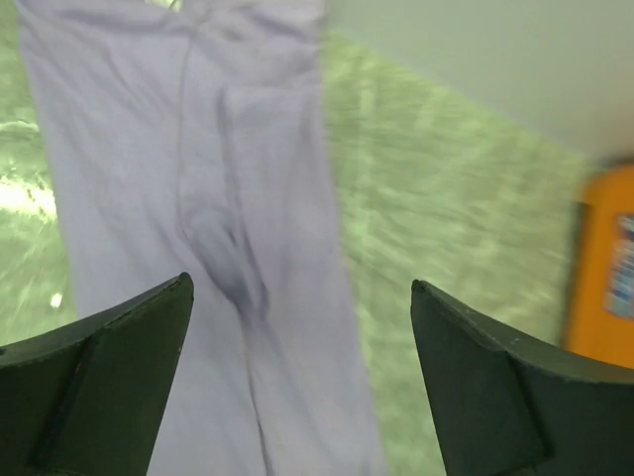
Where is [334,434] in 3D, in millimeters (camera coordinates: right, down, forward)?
(18, 186, 369)

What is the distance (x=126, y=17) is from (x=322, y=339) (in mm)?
304

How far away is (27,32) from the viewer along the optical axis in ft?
0.845

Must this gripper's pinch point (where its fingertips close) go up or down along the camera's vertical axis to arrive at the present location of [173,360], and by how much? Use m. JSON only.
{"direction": "down", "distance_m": 0.023}

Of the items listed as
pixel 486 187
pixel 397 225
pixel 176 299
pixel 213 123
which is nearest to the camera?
pixel 176 299

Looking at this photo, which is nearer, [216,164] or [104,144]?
[104,144]

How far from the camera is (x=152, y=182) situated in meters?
0.295

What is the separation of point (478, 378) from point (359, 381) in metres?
0.310

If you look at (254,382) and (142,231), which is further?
(254,382)

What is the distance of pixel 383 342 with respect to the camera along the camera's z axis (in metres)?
0.392

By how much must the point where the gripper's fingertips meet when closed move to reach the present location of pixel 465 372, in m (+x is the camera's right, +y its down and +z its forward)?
(0.043, 0.015, -0.054)

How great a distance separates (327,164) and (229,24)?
0.140m

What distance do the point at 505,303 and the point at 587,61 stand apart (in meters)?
0.267

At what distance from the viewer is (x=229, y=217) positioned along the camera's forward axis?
32.1 centimetres

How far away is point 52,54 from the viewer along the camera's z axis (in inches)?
10.38

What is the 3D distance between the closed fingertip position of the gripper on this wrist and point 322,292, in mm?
213

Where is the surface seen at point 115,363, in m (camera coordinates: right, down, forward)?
(-0.049, 0.030, 0.094)

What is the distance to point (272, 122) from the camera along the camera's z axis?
33.3 centimetres

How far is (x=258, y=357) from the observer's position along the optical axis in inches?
13.14

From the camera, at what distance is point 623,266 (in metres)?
0.449

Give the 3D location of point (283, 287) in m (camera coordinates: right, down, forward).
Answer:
(-0.028, 0.041, 0.343)

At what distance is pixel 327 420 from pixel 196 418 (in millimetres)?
123

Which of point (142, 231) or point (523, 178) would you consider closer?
point (142, 231)

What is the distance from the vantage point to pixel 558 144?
49.4 centimetres

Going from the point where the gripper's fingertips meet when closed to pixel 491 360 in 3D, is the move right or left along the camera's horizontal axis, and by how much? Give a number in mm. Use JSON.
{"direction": "right", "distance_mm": 43}

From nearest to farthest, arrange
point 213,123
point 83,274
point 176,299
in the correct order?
point 176,299, point 83,274, point 213,123

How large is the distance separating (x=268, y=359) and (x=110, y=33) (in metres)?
0.282
